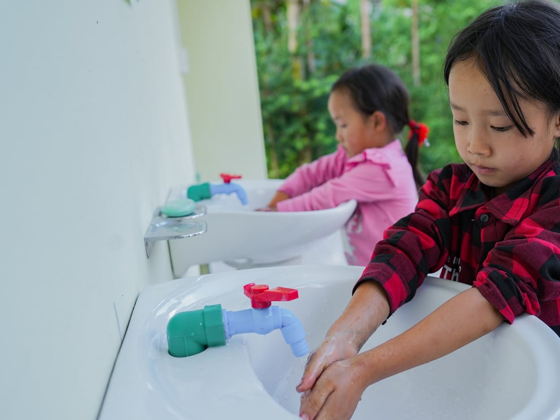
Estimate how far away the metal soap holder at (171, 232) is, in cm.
80.1
